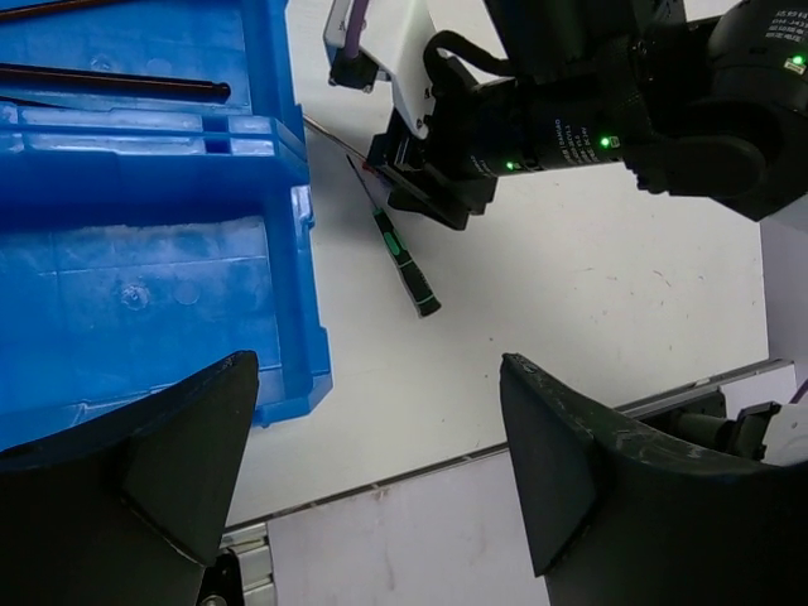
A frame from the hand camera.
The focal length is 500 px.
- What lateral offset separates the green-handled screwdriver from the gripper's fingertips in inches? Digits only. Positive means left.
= -1
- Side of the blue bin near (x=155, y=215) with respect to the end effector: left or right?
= left
